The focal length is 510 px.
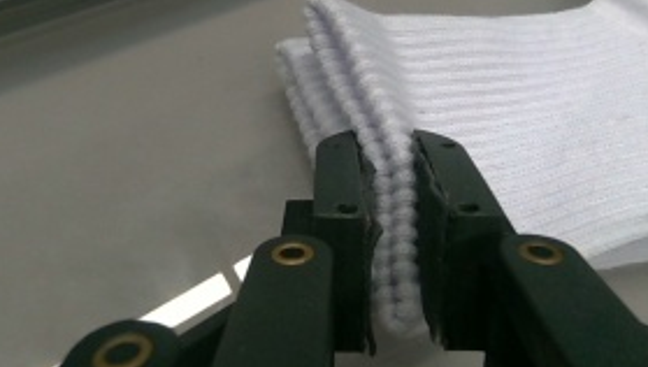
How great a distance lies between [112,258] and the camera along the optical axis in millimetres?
111

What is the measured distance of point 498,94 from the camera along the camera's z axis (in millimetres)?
115

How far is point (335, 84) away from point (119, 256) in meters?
0.059

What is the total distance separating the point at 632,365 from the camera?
5.1 cm

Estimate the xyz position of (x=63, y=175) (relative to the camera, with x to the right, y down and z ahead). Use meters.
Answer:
(-0.060, -0.002, 0.117)

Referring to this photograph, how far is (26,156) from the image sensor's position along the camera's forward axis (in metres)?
0.118

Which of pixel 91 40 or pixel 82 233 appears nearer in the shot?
pixel 82 233

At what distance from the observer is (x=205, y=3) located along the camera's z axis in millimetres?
146

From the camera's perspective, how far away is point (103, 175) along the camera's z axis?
0.119 meters

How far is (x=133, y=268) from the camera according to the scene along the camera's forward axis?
0.110 m

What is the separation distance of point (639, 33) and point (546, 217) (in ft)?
0.272

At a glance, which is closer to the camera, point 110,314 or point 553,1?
point 110,314

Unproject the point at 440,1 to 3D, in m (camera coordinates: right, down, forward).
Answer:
(0.038, -0.059, 0.159)

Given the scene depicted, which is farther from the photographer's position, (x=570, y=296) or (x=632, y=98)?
(x=632, y=98)

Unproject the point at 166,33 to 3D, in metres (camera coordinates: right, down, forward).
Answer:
(-0.044, -0.042, 0.139)

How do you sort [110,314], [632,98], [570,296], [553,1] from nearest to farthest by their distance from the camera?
[570,296] → [110,314] → [632,98] → [553,1]

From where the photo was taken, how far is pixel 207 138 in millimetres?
126

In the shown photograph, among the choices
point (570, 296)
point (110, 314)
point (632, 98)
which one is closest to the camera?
point (570, 296)

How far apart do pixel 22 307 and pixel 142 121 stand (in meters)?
0.049

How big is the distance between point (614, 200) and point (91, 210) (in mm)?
114

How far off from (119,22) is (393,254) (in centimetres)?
10.3

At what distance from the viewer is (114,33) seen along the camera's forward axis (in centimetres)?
13.7
